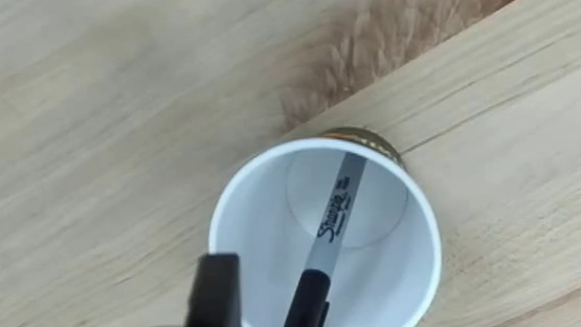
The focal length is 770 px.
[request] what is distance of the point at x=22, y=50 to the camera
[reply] ~16.0 inches
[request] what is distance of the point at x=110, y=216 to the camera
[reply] ~16.5 inches
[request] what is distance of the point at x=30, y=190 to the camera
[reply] ~16.7 inches
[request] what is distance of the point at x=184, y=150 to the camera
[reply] ~15.9 inches
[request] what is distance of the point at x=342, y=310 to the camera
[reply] ~13.3 inches
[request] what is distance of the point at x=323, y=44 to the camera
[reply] ~15.0 inches
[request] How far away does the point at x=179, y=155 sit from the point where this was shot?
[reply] ~15.9 inches
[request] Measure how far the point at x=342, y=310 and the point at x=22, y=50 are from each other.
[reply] ~8.5 inches
